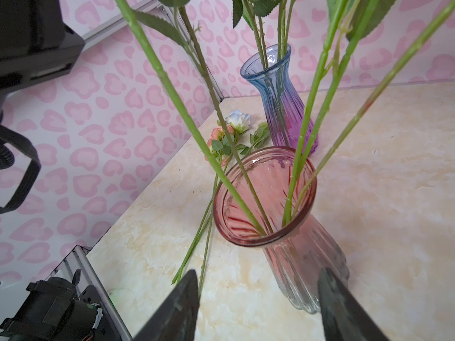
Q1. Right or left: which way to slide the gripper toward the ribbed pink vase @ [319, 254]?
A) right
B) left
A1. A) right

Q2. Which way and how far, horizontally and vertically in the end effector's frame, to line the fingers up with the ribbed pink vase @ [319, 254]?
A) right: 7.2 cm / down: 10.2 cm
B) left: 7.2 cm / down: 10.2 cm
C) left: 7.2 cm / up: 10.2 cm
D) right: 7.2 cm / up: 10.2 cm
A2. A) right: 7.2 cm / down: 10.2 cm

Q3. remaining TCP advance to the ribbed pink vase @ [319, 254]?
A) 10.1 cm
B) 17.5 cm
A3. A) 10.1 cm

